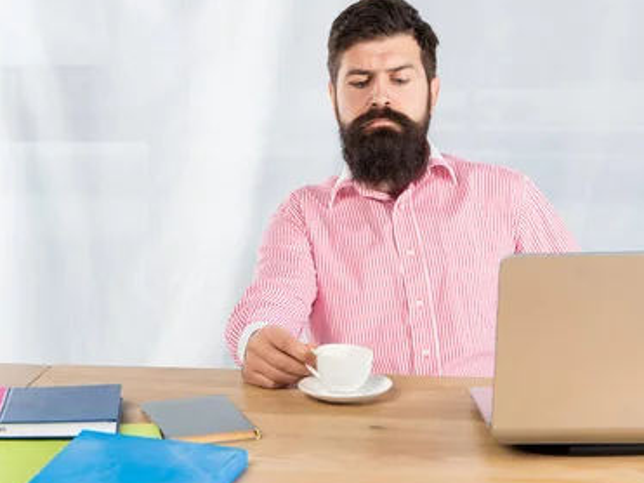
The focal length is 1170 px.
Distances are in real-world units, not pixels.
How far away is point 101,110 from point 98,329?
65 centimetres

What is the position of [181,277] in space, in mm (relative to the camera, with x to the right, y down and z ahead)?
(-409, 104, 3436)

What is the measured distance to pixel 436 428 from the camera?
1.66 m

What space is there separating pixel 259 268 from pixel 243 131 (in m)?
1.00

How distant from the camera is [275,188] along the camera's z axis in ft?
11.0

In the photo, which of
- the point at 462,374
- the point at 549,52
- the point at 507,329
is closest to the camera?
the point at 507,329

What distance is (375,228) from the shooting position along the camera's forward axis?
2.43m

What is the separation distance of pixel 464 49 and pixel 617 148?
1.63 ft

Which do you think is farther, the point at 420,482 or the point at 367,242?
the point at 367,242

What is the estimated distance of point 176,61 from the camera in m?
3.33

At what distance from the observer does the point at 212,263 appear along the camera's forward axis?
3.41m

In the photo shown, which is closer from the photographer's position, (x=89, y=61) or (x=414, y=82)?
(x=414, y=82)

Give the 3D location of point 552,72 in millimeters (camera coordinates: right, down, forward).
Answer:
(630, -462, 3184)

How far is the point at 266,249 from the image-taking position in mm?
2436

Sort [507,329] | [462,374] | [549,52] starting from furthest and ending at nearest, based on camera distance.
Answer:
[549,52]
[462,374]
[507,329]

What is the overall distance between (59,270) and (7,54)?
647mm

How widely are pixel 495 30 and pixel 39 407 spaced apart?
6.35 feet

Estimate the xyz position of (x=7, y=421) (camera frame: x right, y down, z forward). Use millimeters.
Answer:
(-425, 243, 1606)

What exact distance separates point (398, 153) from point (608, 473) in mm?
1096

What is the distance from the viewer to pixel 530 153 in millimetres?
3229

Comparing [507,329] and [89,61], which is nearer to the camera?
[507,329]

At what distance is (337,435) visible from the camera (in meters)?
1.64

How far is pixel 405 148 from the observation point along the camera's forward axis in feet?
7.99
